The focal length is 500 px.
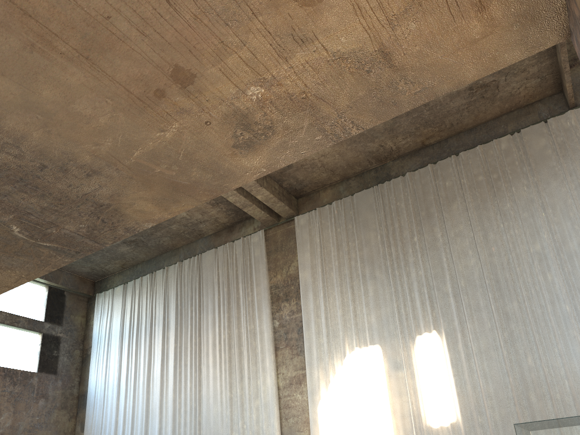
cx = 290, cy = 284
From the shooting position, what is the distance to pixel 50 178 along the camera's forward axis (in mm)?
4206

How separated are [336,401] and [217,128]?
30.5 feet

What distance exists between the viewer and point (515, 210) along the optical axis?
1102 cm

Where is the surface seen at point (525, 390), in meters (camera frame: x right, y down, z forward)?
(4.66, 2.09, 9.86)

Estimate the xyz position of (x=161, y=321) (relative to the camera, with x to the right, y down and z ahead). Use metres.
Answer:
(-4.16, 1.19, 16.13)

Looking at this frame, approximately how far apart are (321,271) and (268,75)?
10.0 meters

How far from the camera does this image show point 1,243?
16.9 feet

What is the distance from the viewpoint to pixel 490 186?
11.5 metres

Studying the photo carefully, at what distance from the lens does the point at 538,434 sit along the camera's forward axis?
55663 mm

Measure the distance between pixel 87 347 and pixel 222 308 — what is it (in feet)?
21.2

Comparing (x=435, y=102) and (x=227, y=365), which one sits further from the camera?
(x=227, y=365)

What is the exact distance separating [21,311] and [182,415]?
32018 millimetres

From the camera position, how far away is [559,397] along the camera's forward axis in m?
9.48

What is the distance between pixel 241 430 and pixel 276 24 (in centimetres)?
1157

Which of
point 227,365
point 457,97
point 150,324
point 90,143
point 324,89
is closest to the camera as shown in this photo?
point 324,89

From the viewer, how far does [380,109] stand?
371cm

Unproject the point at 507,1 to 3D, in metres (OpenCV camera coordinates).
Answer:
(1.29, -1.68, 2.95)

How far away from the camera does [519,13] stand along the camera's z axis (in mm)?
3032

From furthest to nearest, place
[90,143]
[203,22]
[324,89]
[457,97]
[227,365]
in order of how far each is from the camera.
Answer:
[227,365] → [457,97] → [90,143] → [324,89] → [203,22]

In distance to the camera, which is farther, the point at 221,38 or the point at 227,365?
the point at 227,365

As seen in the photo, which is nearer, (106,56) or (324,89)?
(106,56)

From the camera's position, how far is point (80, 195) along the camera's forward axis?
4.45 metres

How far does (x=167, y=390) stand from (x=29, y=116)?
41.1 ft
